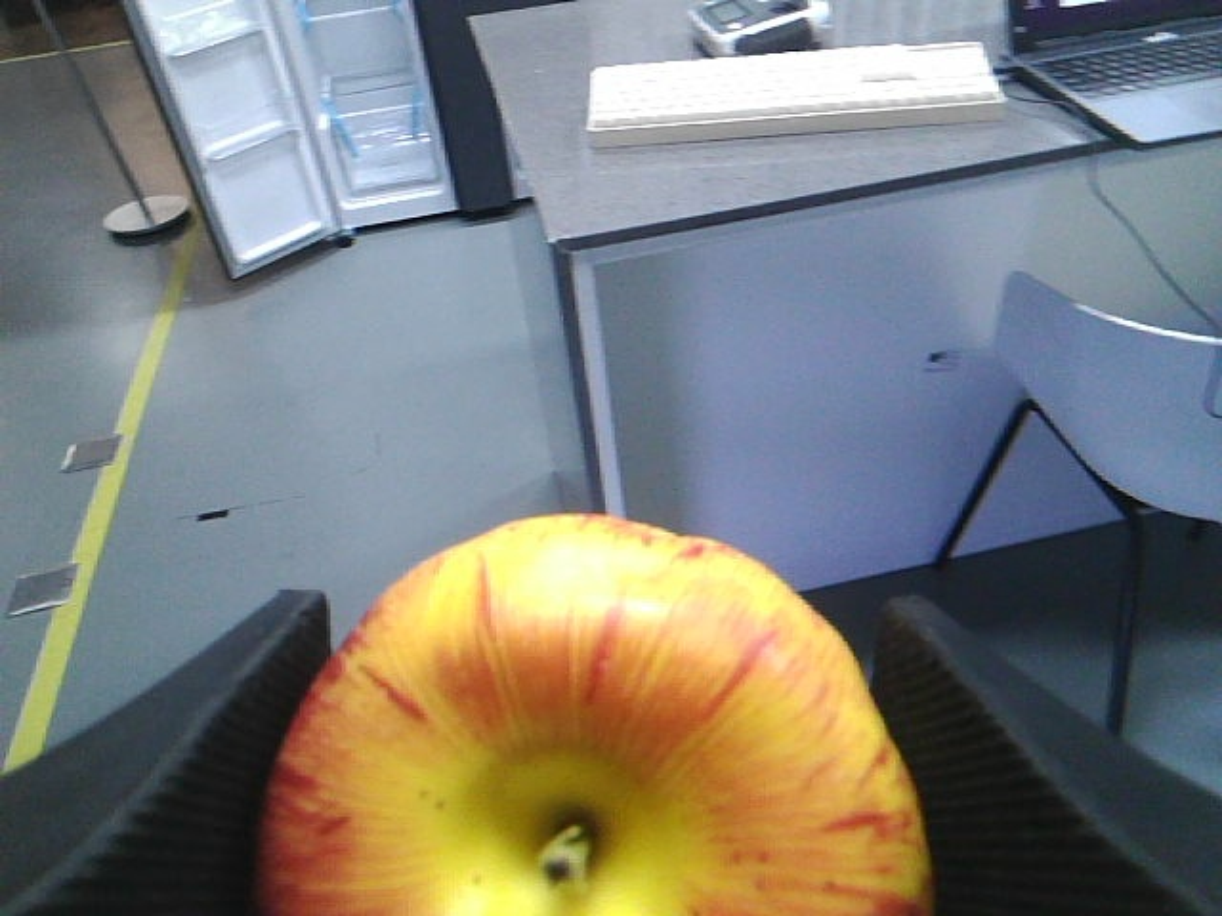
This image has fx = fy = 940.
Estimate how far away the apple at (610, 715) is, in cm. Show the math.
Real size ≈ 5.9 cm
Edge pixels: (298, 715), (879, 715)
Size in the image = 879 - 298 = 581 px
Distance = focal length × real size / size in the image = 940 × 5.9 / 581 = 9.5 cm
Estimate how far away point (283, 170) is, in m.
2.739
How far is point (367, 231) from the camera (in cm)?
303.2
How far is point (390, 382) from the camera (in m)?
2.357
